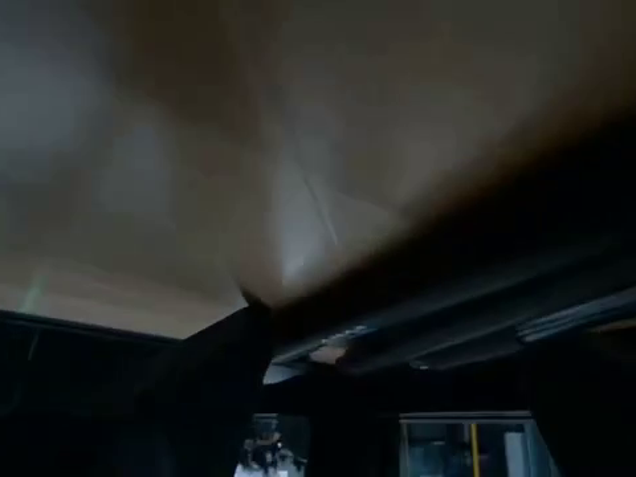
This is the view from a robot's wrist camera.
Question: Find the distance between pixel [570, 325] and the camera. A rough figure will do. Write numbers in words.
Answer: Seventy-four millimetres.

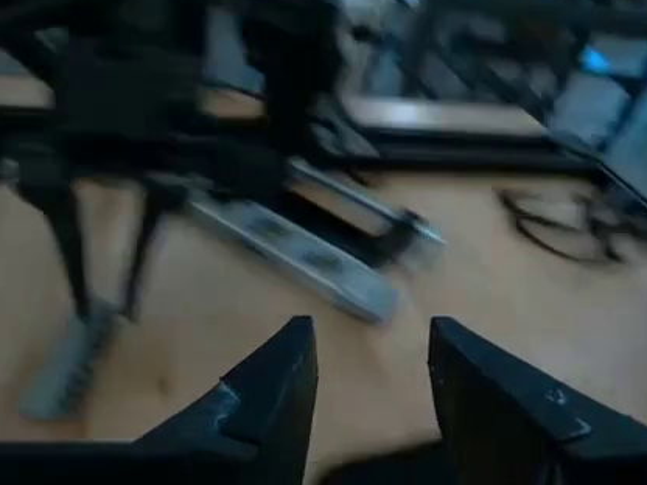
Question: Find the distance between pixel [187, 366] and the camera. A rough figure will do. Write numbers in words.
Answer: Three hundred two millimetres.

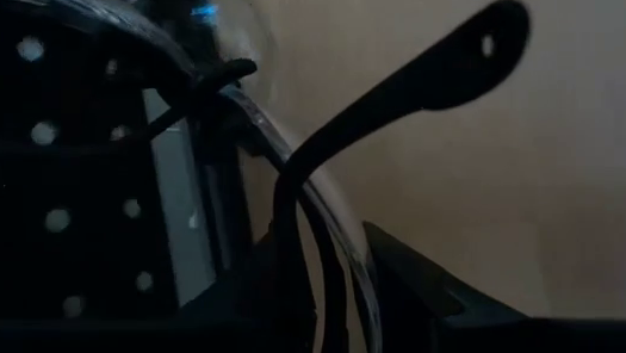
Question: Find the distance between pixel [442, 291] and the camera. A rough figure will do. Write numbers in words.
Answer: Sixty-eight millimetres.

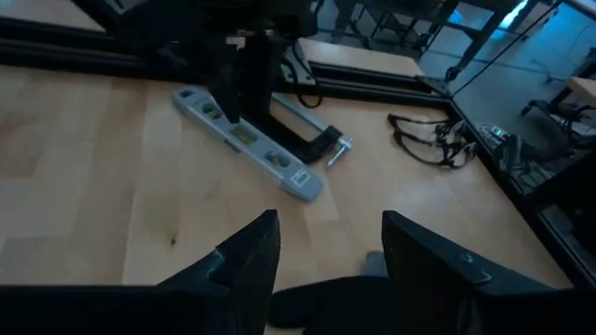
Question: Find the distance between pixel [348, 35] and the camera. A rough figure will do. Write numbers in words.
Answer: Two thousand six hundred sixty-three millimetres.

